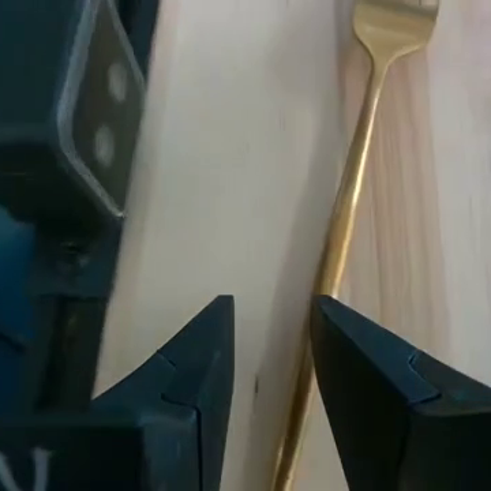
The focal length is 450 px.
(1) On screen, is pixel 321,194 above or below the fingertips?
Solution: above
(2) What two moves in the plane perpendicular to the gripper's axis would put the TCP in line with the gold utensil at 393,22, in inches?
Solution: right by 1.6 inches, up by 2.8 inches
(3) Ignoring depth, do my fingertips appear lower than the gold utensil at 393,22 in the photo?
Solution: yes
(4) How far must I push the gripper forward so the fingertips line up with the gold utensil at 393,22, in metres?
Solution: approx. 0.065 metres
